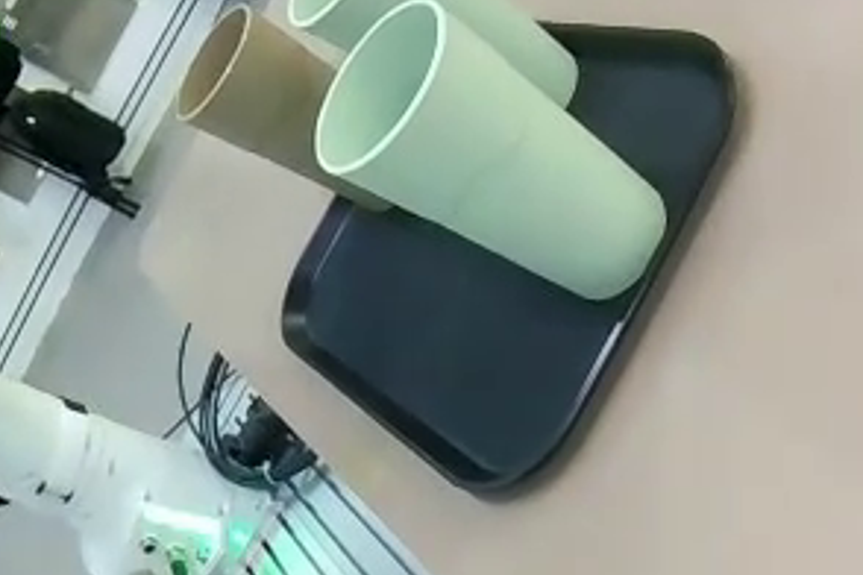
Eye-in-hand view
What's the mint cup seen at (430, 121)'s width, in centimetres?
7cm.

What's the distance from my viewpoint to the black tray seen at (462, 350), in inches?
24in.

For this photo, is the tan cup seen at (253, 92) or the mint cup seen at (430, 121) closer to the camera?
The mint cup.

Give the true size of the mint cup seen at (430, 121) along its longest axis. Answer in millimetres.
173mm.

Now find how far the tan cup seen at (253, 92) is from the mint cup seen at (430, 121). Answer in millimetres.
235mm.

